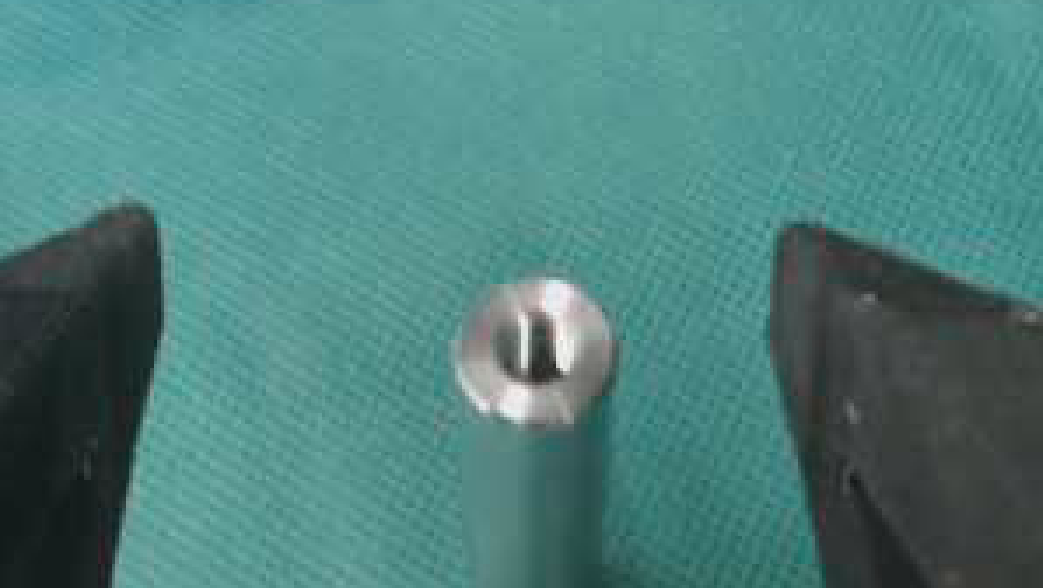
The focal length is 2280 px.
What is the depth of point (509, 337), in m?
0.17
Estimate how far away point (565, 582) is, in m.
0.18
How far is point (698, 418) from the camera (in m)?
0.21
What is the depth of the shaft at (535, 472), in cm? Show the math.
True span ≈ 1.0 cm
Endpoints: (467, 472), (607, 472)
Span in the image = 607 - 467 = 140 px
Depth = focal length * true span / span in the image = 2280 * 1.0 / 140 = 16.3 cm
